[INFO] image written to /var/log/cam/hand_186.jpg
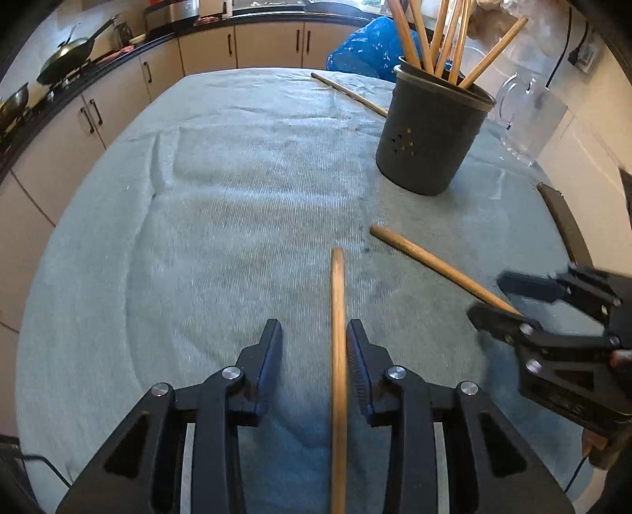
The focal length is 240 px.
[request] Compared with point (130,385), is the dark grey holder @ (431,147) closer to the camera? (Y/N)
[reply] N
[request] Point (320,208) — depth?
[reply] Approximately 171 millimeters
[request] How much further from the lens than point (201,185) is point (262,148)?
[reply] Approximately 27 millimeters
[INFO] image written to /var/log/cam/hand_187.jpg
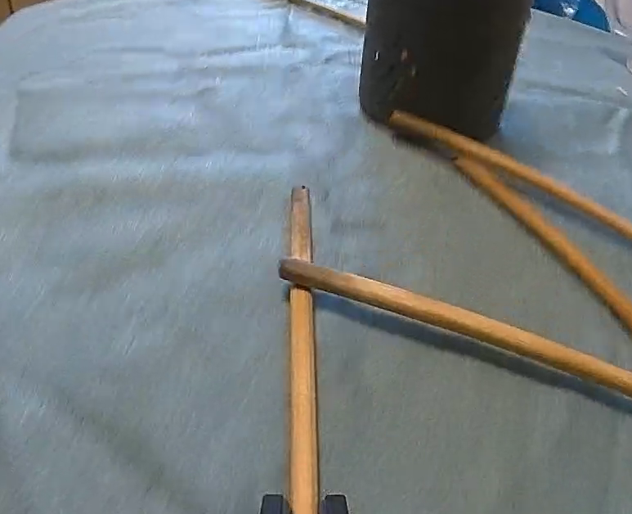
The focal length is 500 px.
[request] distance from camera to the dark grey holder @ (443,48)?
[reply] Approximately 203 millimeters
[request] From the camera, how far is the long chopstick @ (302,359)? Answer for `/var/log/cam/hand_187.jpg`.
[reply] Approximately 146 millimeters
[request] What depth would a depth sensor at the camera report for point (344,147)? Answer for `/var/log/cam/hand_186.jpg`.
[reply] Approximately 211 millimeters
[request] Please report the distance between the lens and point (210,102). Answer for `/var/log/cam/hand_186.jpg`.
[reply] Approximately 247 millimeters
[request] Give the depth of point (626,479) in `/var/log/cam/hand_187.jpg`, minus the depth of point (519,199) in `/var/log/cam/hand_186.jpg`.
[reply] -89 millimeters
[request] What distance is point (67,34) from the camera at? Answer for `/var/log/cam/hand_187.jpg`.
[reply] Approximately 348 millimeters
